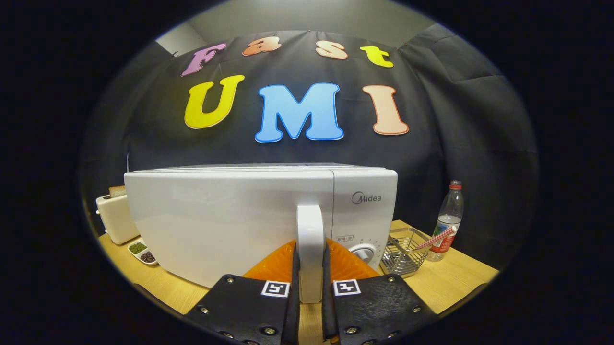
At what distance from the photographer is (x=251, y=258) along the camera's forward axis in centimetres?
13.6

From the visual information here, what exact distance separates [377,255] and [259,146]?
1.734 ft

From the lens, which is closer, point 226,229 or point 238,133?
point 226,229

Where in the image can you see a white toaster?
[115, 215]

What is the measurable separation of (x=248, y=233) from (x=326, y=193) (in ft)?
0.28

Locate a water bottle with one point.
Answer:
[447, 220]

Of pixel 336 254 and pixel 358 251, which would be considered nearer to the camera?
pixel 336 254

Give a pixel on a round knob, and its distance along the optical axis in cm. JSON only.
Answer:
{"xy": [362, 251], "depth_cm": 14.3}

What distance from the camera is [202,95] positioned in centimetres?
49.9

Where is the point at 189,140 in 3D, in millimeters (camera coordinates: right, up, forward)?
(-524, 186, 502)

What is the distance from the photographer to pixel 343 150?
0.54 m

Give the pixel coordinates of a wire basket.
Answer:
(406, 251)

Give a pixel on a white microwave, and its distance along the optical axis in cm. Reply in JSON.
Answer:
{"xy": [230, 220], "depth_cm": 13.0}

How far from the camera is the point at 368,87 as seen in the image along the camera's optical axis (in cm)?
54.7

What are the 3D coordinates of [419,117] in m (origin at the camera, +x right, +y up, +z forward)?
(0.471, 0.310, 0.523)

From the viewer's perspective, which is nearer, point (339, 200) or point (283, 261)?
point (283, 261)

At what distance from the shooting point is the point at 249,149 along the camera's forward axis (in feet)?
1.76

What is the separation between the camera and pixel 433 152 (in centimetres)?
50.5

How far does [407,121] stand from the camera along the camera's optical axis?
528 millimetres

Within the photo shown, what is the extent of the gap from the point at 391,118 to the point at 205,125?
76.7cm

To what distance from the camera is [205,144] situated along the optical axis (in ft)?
1.70

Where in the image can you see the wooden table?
(451, 282)

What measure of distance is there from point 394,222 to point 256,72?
3.067ft
